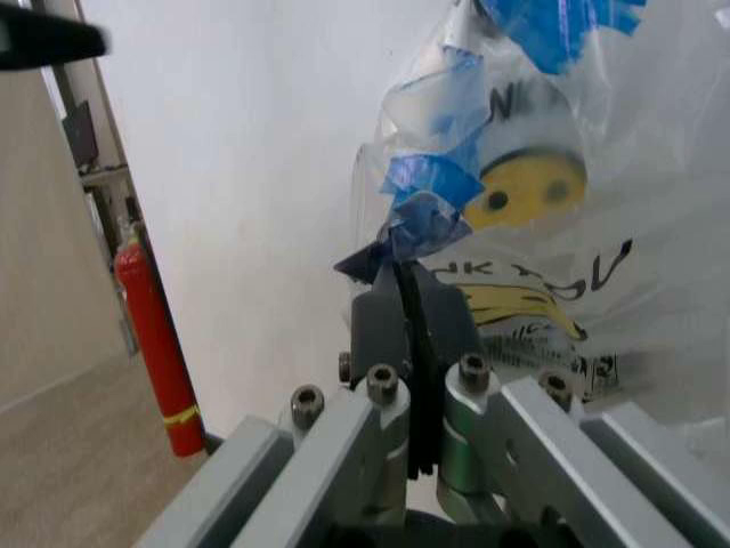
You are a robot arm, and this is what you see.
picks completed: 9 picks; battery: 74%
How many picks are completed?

9 picks have been completed.

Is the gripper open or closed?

The gripper is closed, pinching some blue plastic.

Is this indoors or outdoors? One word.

Indoors

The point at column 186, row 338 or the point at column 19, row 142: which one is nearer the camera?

the point at column 186, row 338

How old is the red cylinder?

Can't tell from the photo.

